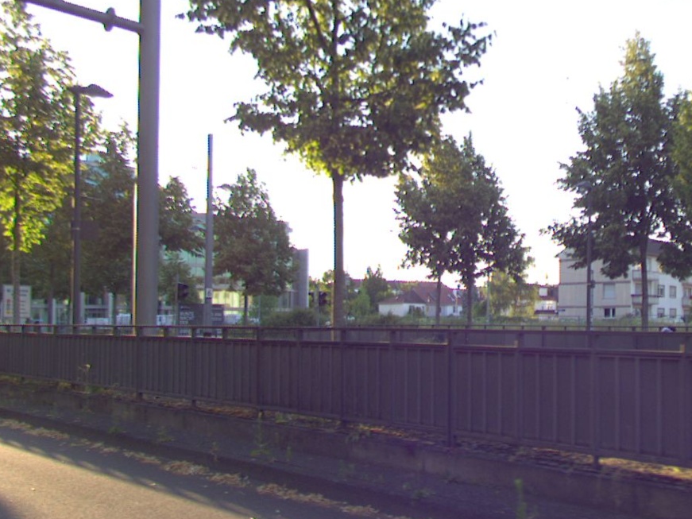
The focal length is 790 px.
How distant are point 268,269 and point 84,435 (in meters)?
42.1

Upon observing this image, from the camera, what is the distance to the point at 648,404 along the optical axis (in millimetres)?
5015

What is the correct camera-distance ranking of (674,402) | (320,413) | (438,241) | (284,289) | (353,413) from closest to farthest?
(674,402) → (353,413) → (320,413) → (438,241) → (284,289)

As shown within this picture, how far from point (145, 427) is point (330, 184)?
152 inches

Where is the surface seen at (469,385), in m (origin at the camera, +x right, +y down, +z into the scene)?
(1.00, 0.99, 6.28)

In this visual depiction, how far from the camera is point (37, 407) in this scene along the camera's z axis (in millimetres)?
12956

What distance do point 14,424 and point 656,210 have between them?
24809mm

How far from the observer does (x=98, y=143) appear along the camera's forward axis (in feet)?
56.2

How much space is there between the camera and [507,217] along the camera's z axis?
131ft

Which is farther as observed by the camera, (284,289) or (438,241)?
(284,289)

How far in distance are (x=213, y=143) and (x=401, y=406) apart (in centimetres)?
2829

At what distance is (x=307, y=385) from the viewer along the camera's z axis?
7877mm

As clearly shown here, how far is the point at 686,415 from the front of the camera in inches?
187

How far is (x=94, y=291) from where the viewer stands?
228ft

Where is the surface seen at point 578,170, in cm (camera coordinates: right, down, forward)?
(857, -322, 2841)

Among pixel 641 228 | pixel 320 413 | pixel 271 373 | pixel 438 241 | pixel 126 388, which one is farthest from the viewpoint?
pixel 641 228

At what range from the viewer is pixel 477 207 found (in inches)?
887

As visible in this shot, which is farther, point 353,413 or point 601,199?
point 601,199

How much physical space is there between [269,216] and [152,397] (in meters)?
44.5

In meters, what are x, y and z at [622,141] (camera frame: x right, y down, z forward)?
(10.09, -4.20, 27.94)

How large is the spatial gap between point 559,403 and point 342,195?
3.70 meters

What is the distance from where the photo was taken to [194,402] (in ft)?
31.5

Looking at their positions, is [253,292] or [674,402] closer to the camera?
[674,402]
